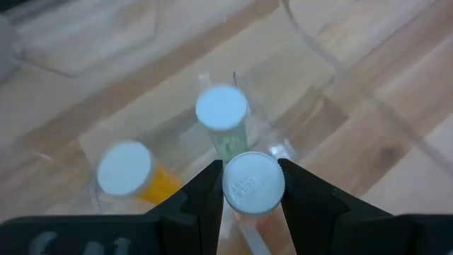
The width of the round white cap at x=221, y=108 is 2.6 centimetres.
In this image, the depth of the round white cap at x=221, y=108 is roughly 11.5 centimetres.
